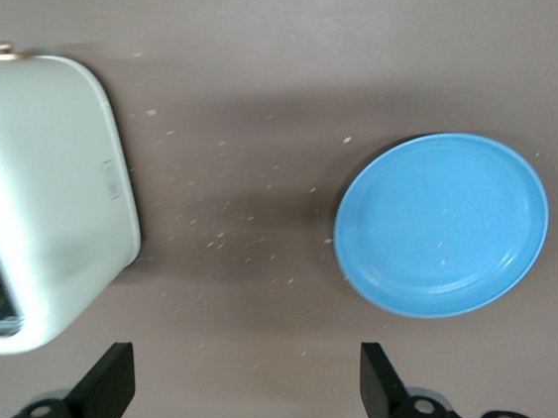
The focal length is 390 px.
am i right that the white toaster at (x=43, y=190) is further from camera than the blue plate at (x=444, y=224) No.
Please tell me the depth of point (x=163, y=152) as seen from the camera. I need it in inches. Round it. Somewhere near 16 in.
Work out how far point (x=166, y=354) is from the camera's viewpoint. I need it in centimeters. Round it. It's 51 cm away.
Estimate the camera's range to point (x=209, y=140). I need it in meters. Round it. Roughly 0.39 m.
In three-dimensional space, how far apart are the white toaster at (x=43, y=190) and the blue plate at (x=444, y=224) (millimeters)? About 362 mm apart.
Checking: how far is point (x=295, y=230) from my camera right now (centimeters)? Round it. The camera is 42 cm from point (x=295, y=230).
